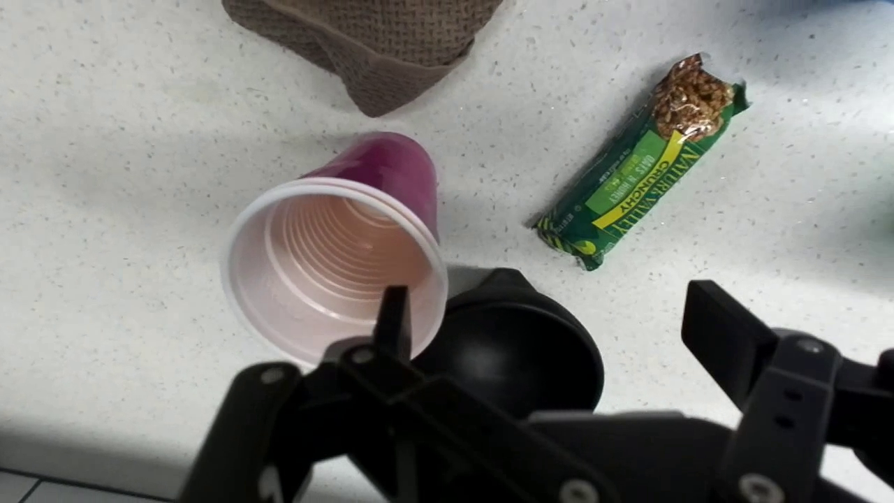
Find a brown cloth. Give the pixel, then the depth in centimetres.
377,45, 23.9 centimetres
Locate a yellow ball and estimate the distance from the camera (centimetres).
not in frame
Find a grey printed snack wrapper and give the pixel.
not found
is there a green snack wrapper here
yes
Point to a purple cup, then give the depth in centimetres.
335,258, 25.5 centimetres
